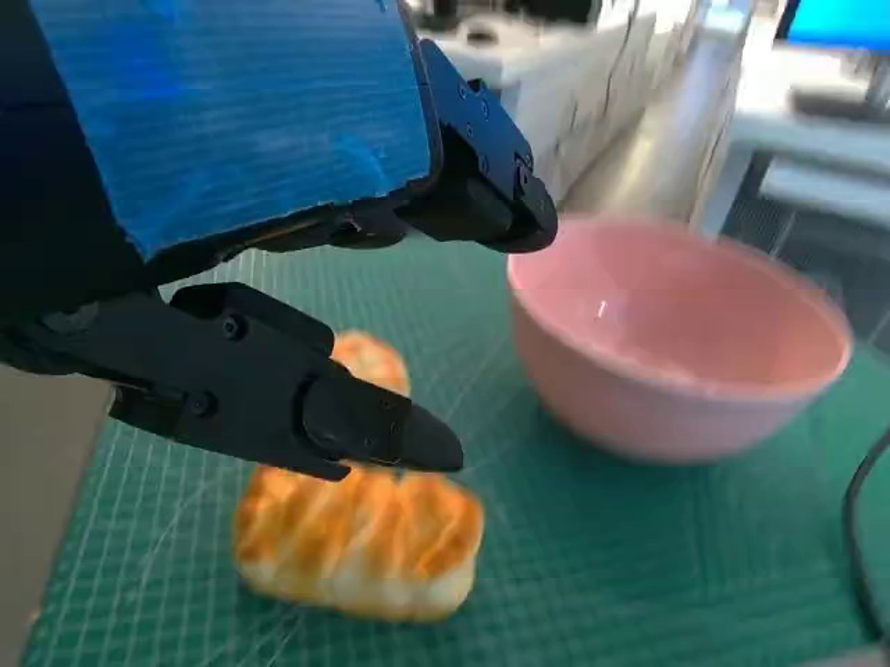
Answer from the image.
Question: How about the pink bowl, does it exceed 8 cm across?
1: Yes 2: No
Answer: 1

Question: In this image, which is closer: the round bun or the long toasted loaf?
1: the round bun 2: the long toasted loaf
Answer: 2

Question: Let me know the depth of the pink bowl.
1: 41.1 cm 2: 89.9 cm
Answer: 1

